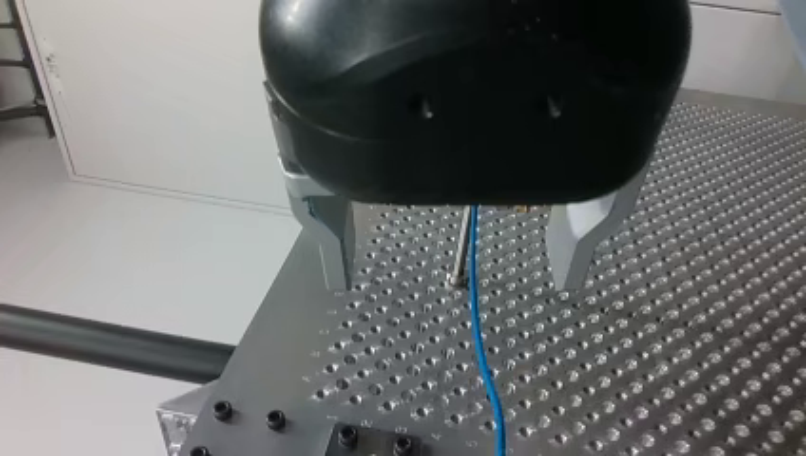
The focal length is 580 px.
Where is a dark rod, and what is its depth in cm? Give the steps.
Position in the image: (143, 352)
Opposite edges: (110, 365), (117, 326)
Size in pixels = √((117 - 110)² + (365 - 326)²) = 40 px
Actual size ≈ 2.7 cm
Distance = focal length × actual size / size in pixels = 580 × 2.7 / 40 = 39.1 cm
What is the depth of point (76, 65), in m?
1.479
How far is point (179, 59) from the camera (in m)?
1.426
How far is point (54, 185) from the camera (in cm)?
168.8
